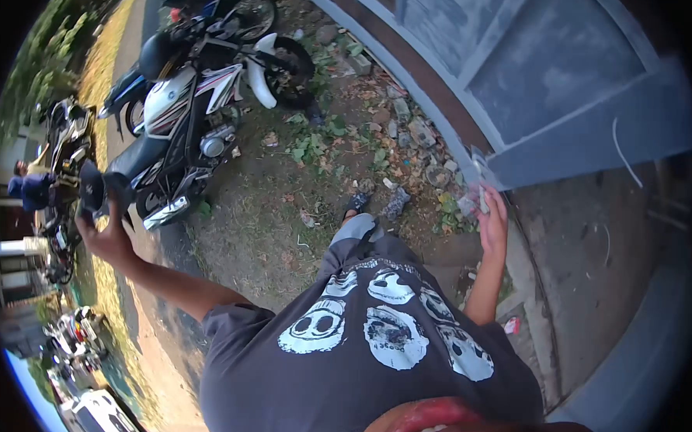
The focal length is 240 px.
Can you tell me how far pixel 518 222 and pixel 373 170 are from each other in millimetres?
1101

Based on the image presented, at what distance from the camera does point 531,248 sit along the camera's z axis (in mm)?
1351

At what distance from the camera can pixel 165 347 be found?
161.5cm

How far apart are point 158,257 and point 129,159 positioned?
3.593 feet

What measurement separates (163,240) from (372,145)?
1.902 m

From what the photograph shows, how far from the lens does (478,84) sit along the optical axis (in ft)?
2.428

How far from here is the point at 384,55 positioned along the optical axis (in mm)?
1285

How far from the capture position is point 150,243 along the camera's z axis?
1.579 meters

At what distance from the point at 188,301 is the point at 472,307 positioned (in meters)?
0.571

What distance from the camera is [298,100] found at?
5.023 feet

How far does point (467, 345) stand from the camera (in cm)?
24.9

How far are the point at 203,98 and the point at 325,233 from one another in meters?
1.126

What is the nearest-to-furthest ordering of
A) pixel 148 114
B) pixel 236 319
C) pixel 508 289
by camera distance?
pixel 236 319, pixel 148 114, pixel 508 289

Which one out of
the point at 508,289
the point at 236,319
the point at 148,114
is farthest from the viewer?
the point at 508,289

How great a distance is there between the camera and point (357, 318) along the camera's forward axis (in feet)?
0.889

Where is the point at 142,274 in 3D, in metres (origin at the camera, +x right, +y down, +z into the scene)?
(-0.418, 0.120, 0.346)

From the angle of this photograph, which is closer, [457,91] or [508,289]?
[457,91]

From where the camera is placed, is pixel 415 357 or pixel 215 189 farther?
pixel 215 189

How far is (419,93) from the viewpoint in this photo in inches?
49.25

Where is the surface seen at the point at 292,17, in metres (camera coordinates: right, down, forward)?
(-0.479, -1.775, 1.545)

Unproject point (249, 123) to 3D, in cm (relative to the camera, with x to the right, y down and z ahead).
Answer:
(-72.5, -69.1, 159.3)

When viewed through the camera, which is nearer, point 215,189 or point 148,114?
point 148,114

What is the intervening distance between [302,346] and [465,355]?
0.196 meters
